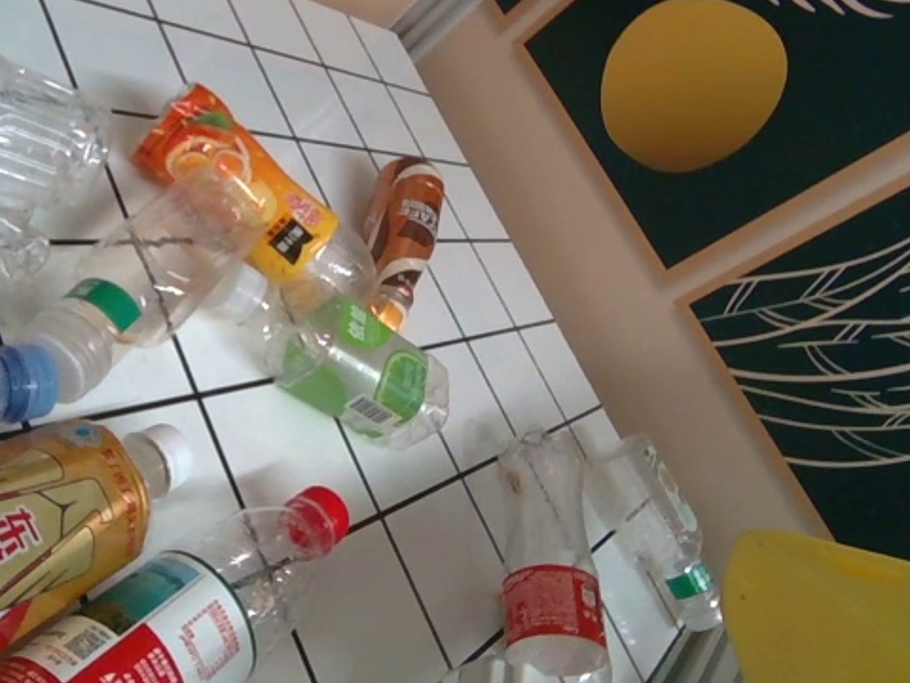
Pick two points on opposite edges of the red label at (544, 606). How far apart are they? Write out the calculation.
Physical span ≈ 5.9 cm
Opposite edges: (503, 606), (600, 606)
Span in pixels = 600 − 503 = 97 px
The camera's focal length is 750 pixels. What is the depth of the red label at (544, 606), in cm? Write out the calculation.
Depth = focal length × physical span / span in pixels = 750 × 5.9 / 97 = 45.6 cm
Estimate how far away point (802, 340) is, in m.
0.716
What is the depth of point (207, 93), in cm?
45.4
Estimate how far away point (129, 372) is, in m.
0.391
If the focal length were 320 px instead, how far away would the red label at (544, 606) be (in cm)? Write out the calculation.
Depth = focal length × physical span / span in pixels = 320 × 5.9 / 97 = 19.5 cm
